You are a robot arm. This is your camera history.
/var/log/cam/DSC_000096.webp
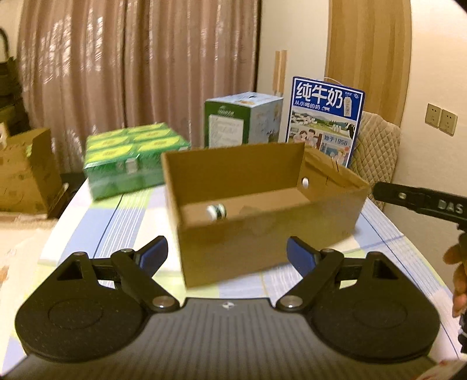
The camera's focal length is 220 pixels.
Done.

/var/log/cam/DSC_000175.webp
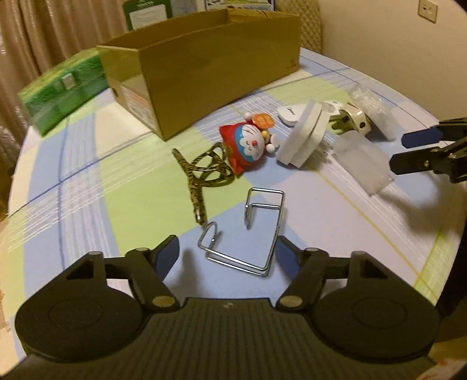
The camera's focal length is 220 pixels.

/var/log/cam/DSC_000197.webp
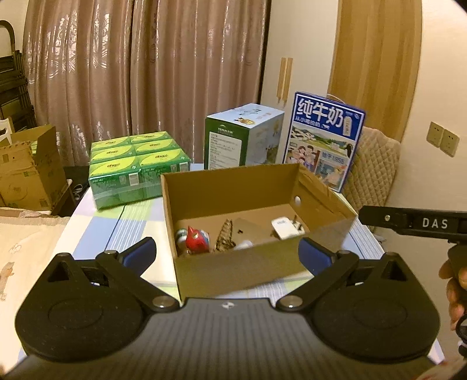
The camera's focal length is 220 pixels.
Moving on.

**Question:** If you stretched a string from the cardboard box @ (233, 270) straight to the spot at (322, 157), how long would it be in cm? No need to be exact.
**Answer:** 50

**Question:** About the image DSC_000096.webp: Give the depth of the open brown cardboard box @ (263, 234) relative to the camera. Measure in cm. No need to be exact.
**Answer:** 28

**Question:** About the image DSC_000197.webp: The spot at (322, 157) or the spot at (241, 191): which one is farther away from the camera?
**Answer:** spot at (322, 157)

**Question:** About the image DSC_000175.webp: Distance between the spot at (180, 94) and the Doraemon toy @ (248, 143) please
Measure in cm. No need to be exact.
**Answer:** 12

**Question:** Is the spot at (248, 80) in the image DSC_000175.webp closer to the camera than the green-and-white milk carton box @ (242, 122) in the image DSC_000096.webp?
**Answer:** Yes

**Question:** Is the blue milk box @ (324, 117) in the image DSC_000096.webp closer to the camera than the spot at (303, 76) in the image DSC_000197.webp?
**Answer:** Yes

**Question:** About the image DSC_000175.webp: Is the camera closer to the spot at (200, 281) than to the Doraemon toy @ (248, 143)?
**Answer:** Yes

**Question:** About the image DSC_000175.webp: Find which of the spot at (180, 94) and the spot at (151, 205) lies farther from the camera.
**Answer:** spot at (180, 94)

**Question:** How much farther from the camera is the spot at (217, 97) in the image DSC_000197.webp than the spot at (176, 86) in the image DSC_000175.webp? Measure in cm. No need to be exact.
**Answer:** 113

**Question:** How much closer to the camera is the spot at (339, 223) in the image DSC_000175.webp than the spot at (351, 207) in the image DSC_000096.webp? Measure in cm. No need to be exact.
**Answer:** 15

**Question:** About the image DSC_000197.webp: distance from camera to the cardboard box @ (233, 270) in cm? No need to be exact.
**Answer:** 31

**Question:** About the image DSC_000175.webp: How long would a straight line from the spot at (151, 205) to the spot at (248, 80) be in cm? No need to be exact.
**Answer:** 25

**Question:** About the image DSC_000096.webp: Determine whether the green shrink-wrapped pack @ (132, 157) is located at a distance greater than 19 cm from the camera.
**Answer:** Yes

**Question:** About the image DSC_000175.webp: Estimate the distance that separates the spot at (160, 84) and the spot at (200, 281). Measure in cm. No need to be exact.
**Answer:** 21

